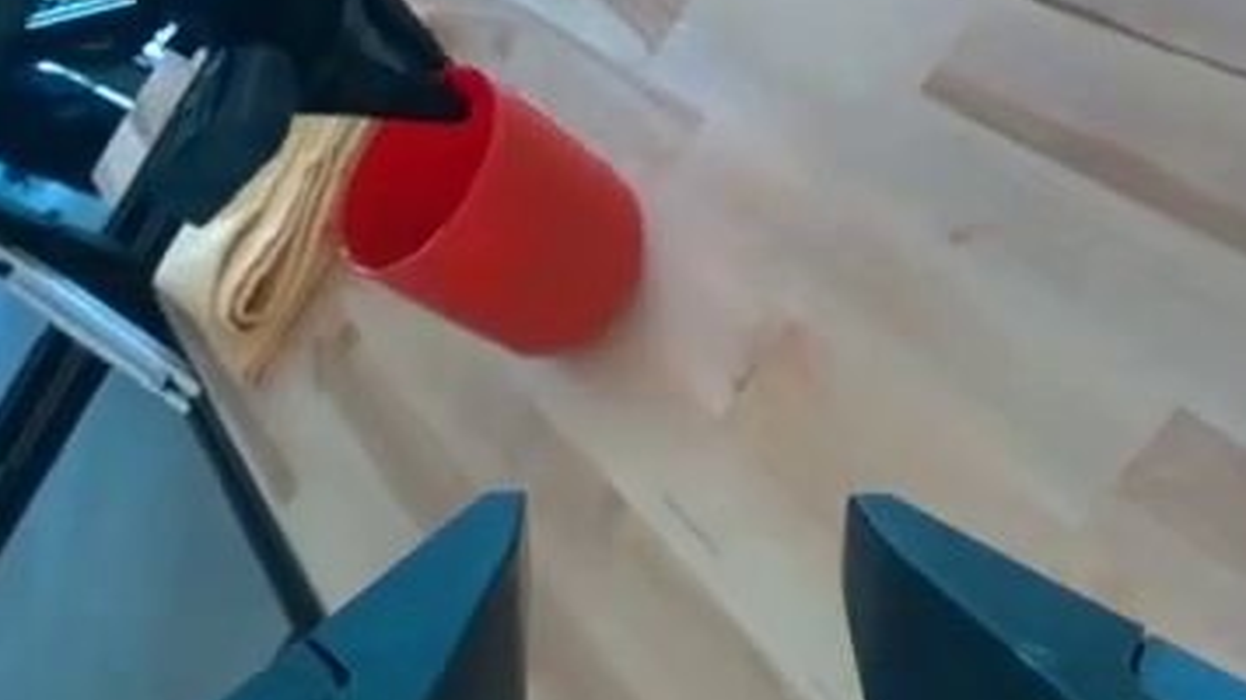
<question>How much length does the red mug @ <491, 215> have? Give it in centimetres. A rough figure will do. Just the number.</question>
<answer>12</answer>
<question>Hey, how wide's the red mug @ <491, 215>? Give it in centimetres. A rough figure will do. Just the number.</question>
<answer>8</answer>
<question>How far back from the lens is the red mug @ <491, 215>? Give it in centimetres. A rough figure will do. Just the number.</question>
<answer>40</answer>
